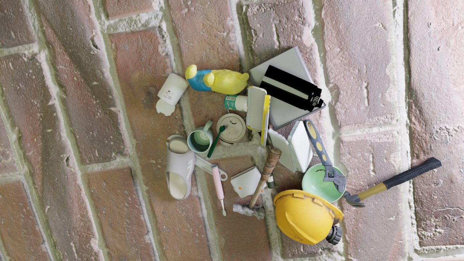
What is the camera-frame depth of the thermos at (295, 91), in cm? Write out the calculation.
Edge pixels: (263, 77), (322, 103)
Actual size across the line of sight ≈ 20.0 cm
Apparent size = √((322 - 263)² + (103 - 77)²) = 64 px
Focal length ≈ 330 px
Distance = focal length × actual size / apparent size = 330 × 20.0 / 64 = 103.1 cm
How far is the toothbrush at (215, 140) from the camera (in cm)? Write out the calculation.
Edge pixels: (223, 125), (207, 157)
Actual size across the line of sight ≈ 13.0 cm
Apparent size = √((223 - 207)² + (157 - 125)²) = 36 px
Distance = focal length × actual size / apparent size = 330 × 13.0 / 36 = 119.2 cm
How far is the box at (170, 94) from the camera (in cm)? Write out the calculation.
Edge pixels: (179, 75), (158, 113)
Actual size across the line of sight ≈ 15.5 cm
Apparent size = √((179 - 158)² + (113 - 75)²) = 43 px
Distance = focal length × actual size / apparent size = 330 × 15.5 / 43 = 119.0 cm
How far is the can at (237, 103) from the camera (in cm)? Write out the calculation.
Edge pixels: (223, 101), (247, 103)
Actual size across the line of sight ≈ 8.3 cm
Apparent size = √((247 - 223)² + (103 - 101)²) = 24 px
Distance = focal length × actual size / apparent size = 330 × 8.3 / 24 = 114.1 cm
